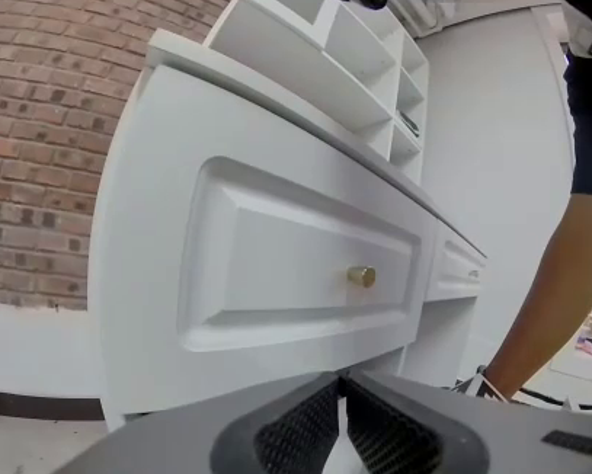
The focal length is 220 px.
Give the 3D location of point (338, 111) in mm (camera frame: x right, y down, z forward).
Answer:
(170, -568, 915)

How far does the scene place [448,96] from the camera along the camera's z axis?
47.41 inches

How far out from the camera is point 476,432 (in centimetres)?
3.3

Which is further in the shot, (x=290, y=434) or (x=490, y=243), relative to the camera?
(x=490, y=243)

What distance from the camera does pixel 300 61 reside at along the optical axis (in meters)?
0.684

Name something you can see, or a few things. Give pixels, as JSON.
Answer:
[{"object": "gold knob", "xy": [362, 278]}]

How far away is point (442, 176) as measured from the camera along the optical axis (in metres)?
1.190

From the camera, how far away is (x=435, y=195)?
121.1cm

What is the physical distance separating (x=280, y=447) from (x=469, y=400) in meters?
0.072

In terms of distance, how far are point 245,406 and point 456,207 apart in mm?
1432

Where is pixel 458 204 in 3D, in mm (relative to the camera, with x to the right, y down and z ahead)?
(954, -219, 1084)

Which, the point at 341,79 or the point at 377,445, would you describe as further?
the point at 341,79

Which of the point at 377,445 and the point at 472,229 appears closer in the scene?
the point at 377,445

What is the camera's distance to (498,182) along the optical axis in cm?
91.1

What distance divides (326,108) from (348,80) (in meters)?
0.205

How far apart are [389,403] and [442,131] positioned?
1.688m

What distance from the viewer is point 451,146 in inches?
45.74

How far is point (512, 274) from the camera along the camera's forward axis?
790mm
